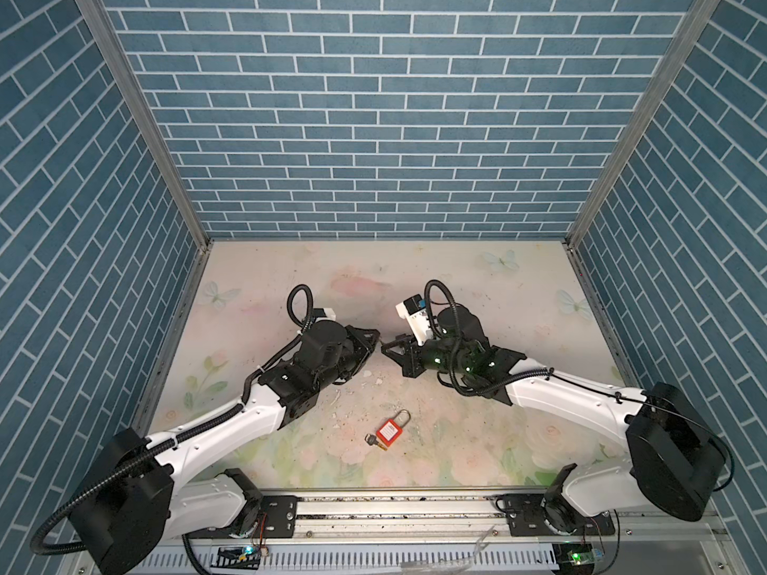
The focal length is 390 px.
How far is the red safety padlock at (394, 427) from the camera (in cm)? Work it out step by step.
Real size ≈ 9.4 cm
Endpoints: (380, 442), (409, 412)
Size in the image = √((409 − 380)² + (442 − 412)²) = 42 px
Distance from the camera = focal length × real size / size in the image = 390 × 9.4 / 42 = 87.3 cm
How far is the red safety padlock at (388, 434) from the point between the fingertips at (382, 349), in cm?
19.1
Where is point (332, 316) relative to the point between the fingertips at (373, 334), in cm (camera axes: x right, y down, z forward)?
-8.2, -4.1, -3.4
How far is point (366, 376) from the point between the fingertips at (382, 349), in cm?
16.6
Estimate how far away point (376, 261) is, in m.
1.192
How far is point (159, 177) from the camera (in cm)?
103.6
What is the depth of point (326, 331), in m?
0.630
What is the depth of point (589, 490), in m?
0.596
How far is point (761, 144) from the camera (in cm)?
66.3
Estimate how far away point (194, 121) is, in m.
0.961
